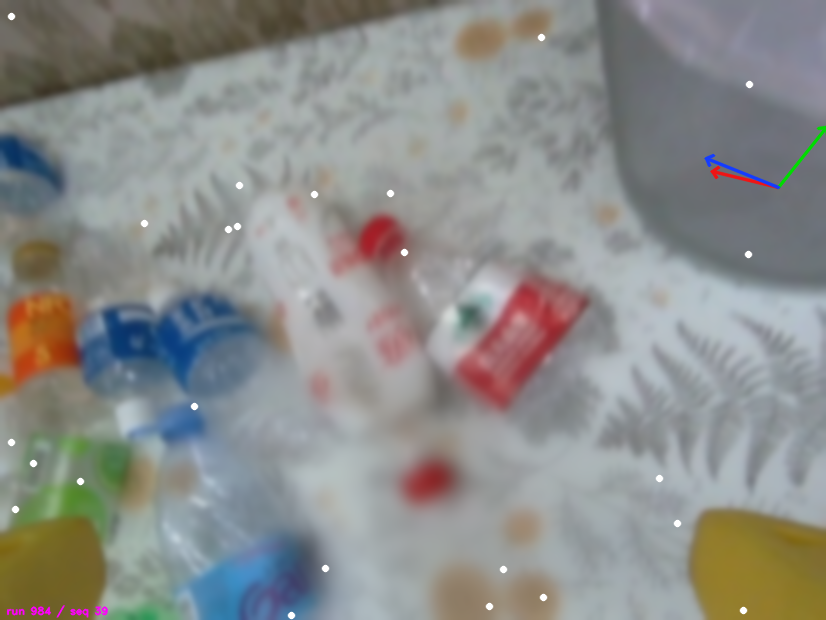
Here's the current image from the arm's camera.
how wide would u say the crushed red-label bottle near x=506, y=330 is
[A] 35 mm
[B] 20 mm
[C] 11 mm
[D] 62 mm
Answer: [D]
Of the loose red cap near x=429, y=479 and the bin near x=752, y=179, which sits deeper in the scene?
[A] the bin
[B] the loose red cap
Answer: [B]
